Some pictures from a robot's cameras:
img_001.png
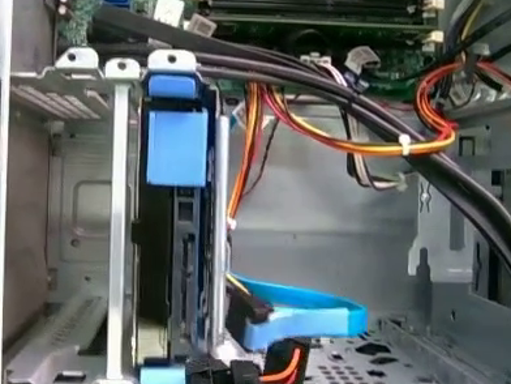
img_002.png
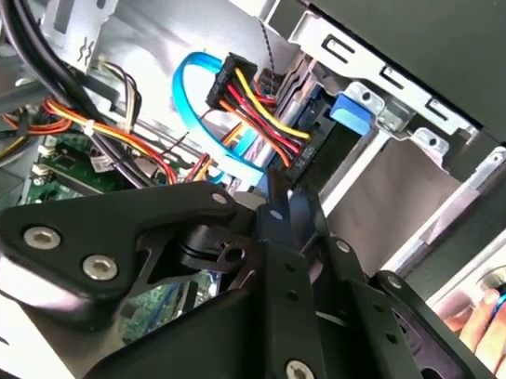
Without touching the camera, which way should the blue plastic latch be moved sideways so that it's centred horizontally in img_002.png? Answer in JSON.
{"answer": "left"}
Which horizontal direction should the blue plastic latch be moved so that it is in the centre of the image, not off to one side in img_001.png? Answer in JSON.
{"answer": "right"}
